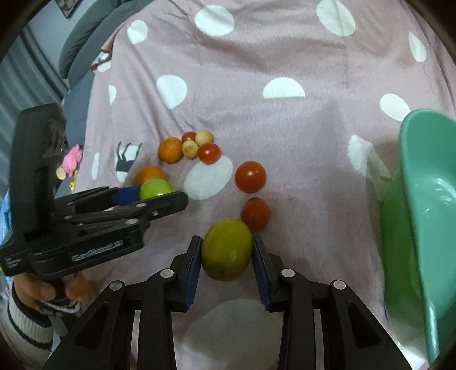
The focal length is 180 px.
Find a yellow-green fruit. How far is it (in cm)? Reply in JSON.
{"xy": [227, 243], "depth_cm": 10.3}
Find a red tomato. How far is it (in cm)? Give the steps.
Location: (250, 174)
Edge pixels: (234, 177), (266, 177)
Apparent size = 266 - 234 = 32 px
True size ≈ 3.2 cm
Distance = focal length × true size / apparent size = 180 × 3.2 / 32 = 18.0 cm
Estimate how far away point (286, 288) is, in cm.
7.0
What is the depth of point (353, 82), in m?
0.188
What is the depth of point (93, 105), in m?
0.339
